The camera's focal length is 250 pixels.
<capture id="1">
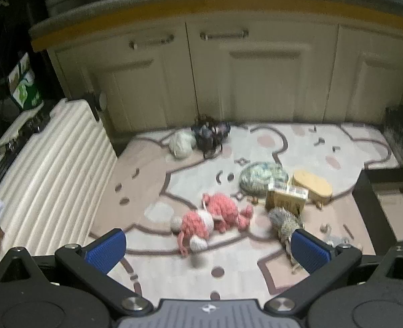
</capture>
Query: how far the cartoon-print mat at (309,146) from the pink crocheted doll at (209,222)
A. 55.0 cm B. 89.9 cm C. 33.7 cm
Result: C
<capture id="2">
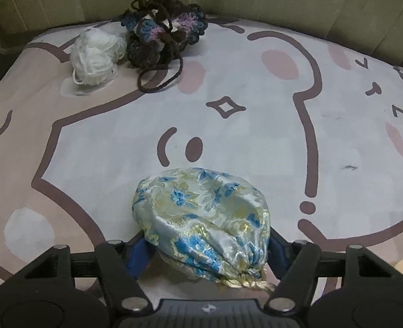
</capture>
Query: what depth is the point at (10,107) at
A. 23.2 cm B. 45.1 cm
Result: A
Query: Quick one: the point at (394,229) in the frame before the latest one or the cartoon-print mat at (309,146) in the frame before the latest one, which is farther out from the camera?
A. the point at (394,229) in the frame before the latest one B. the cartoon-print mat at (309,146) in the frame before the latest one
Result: B
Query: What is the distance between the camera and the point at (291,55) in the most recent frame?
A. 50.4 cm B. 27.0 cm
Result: B
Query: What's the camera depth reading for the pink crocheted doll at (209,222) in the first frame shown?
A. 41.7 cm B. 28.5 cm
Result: A
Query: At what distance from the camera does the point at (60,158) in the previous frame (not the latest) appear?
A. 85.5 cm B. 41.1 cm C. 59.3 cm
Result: B
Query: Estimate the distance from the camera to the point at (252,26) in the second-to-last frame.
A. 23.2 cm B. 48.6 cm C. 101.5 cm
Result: B
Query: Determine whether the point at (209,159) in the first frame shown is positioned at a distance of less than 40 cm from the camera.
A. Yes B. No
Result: B
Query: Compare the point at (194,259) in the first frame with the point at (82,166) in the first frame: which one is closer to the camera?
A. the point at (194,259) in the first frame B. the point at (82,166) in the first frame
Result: A
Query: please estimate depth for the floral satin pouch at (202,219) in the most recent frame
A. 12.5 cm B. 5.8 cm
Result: A
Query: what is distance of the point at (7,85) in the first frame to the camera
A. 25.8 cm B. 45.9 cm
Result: B
